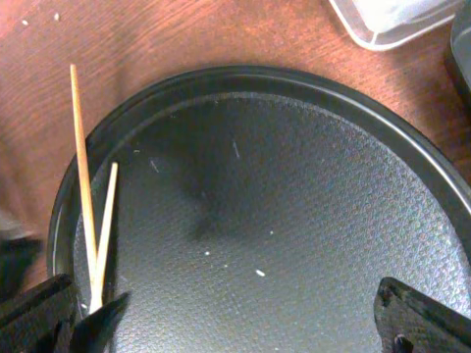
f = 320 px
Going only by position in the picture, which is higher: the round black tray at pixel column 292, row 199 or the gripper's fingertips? the round black tray at pixel column 292, row 199
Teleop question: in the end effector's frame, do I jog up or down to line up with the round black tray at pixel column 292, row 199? down
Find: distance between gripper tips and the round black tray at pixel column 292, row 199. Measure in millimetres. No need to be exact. 144
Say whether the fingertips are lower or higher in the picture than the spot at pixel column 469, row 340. higher
